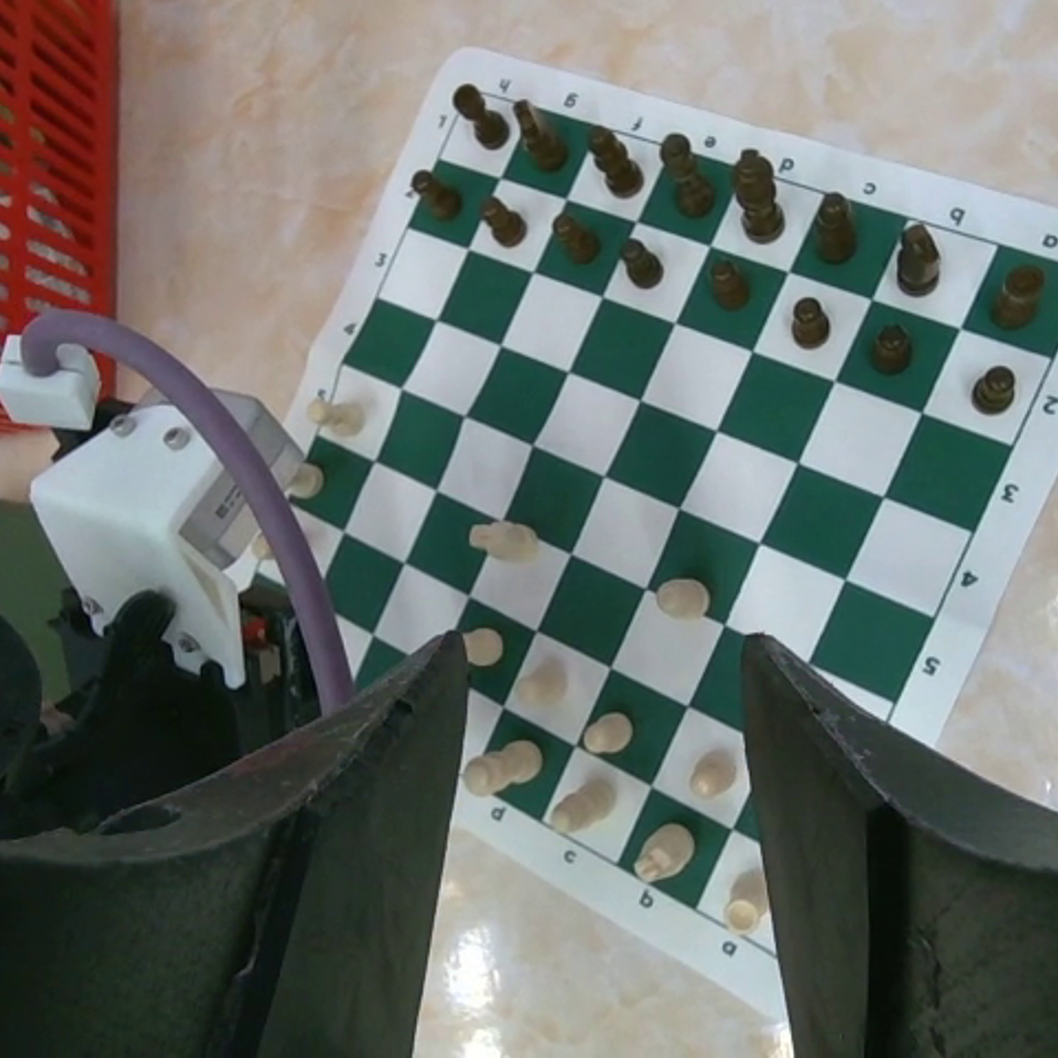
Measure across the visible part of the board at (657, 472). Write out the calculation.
True size ≈ 33.5 cm
Endpoints: (489, 843), (808, 140)
Size in the image = √((808 − 489)² + (843 − 140)²) = 772 px
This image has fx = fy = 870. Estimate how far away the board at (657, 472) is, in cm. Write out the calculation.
Distance = focal length × true size / size in the image = 870 × 33.5 / 772 = 37.8 cm
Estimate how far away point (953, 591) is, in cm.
33.5
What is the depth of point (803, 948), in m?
0.101
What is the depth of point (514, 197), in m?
0.407
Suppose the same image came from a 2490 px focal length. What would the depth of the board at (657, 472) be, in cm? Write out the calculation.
Distance = focal length × true size / size in the image = 2490 × 33.5 / 772 = 108.1 cm
